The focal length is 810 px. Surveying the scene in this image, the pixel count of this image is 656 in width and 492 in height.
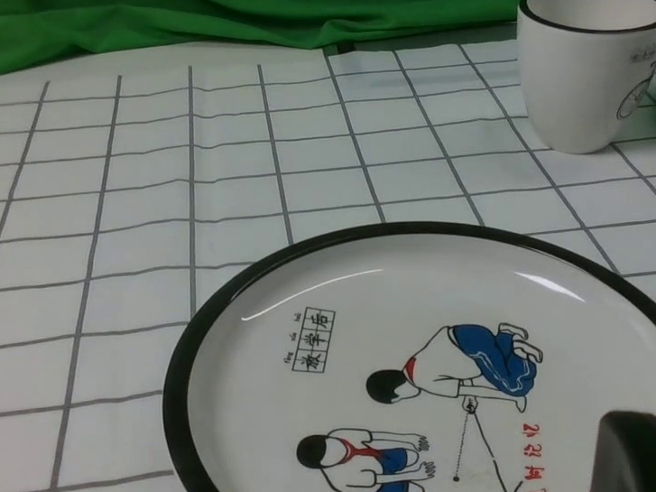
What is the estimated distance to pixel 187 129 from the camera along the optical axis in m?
0.492

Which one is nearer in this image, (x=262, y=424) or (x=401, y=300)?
(x=262, y=424)

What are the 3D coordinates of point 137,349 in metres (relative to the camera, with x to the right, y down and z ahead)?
(-0.077, 0.042, 0.331)

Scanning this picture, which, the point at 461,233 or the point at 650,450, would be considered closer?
the point at 650,450

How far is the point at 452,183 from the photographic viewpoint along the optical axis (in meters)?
0.431

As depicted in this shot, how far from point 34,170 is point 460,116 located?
24.8 cm

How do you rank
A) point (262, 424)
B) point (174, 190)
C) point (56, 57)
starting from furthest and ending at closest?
point (56, 57)
point (174, 190)
point (262, 424)

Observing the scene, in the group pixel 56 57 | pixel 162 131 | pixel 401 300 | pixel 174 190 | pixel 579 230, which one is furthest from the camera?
pixel 56 57

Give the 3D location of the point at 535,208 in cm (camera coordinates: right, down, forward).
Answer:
(10.4, -1.9, 40.9)

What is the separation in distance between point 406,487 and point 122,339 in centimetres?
13.8

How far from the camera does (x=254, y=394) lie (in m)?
0.293

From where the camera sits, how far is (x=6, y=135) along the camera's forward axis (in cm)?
49.3

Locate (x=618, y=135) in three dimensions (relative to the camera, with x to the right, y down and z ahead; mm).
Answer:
(167, -63, 468)

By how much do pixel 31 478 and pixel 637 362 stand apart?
0.714ft

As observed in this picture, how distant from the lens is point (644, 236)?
38.5cm

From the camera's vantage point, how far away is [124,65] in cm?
57.5

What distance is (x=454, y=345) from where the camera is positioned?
315 mm

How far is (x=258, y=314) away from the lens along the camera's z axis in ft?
1.066

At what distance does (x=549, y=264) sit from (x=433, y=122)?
0.581ft

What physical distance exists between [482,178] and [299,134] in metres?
0.115

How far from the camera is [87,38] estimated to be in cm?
59.2

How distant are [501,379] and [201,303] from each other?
0.435 feet

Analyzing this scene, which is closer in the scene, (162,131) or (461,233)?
(461,233)
